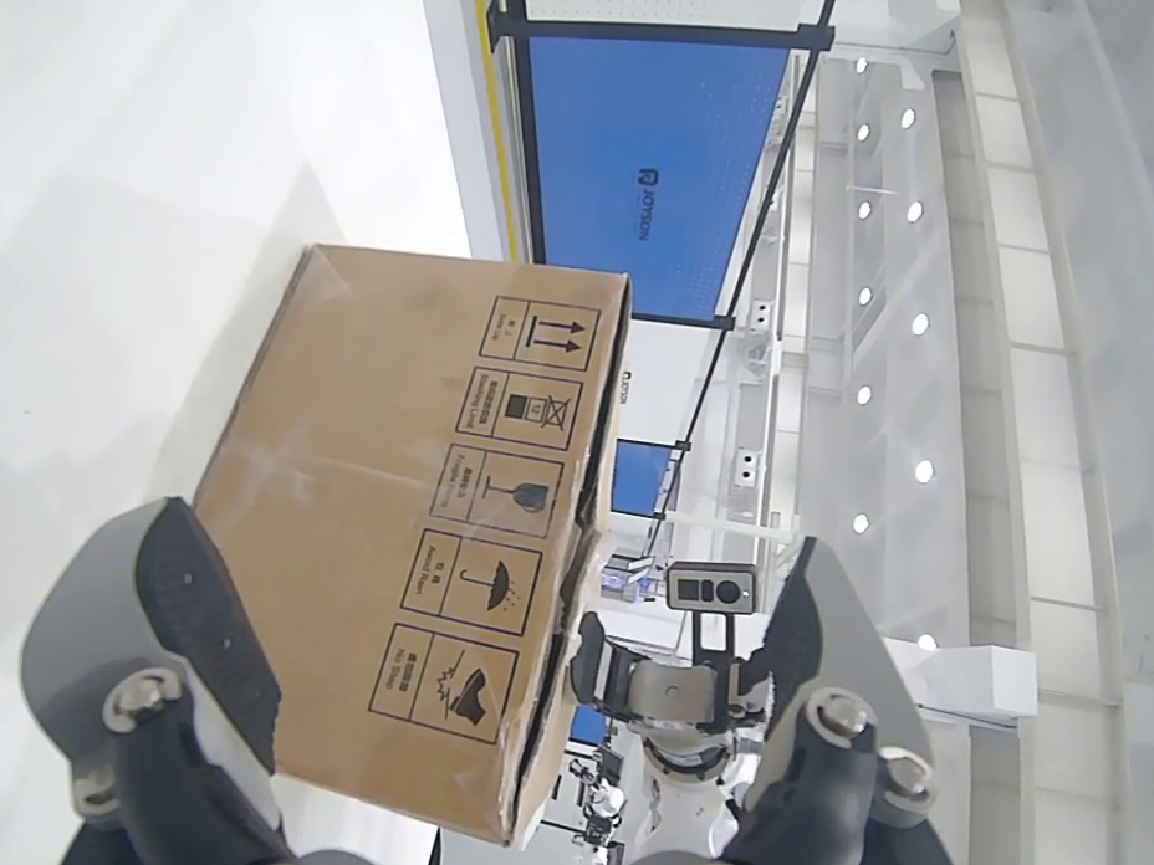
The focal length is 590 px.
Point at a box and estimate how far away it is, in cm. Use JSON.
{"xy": [404, 501], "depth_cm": 22.5}
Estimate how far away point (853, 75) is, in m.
6.389
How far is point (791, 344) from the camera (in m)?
6.555
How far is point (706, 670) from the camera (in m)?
0.387
